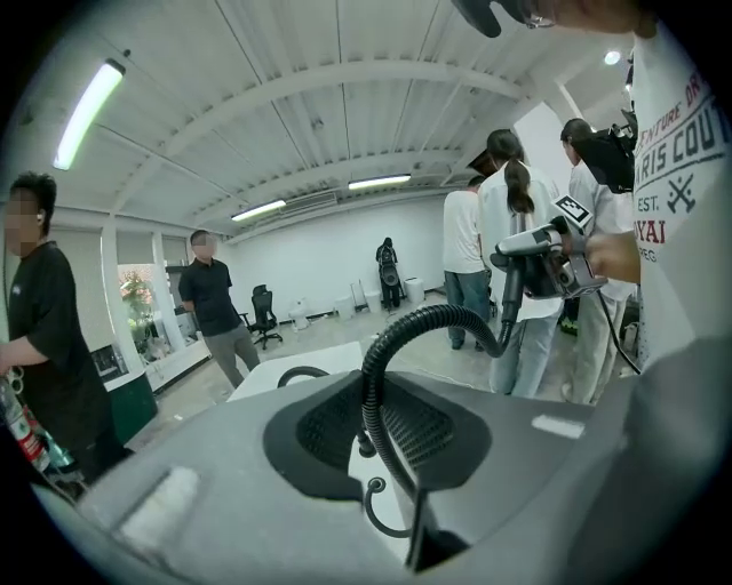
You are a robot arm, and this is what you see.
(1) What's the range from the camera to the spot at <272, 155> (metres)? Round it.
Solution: ~1.93 metres
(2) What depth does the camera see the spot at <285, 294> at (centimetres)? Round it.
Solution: ~420 centimetres
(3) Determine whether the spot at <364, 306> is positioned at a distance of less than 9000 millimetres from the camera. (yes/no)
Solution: yes
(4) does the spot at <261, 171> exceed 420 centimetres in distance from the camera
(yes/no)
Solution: no
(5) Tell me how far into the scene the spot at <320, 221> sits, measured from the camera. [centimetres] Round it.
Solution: ~405 centimetres
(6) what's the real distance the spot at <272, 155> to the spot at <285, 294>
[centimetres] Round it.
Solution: ~316 centimetres
